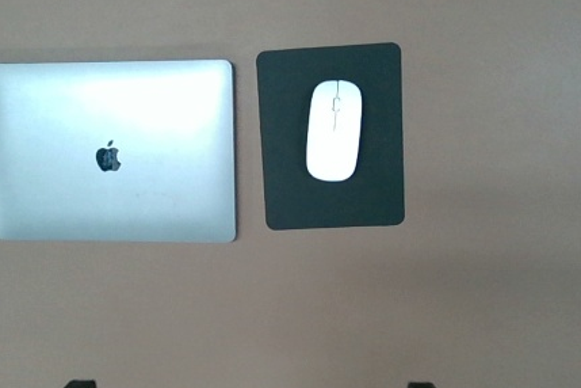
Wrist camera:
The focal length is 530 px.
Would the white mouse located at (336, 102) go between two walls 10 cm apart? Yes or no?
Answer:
yes
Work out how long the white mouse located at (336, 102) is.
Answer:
11.4 cm
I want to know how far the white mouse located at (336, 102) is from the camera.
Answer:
58.7 cm
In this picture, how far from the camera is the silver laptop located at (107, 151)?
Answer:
62.3 cm
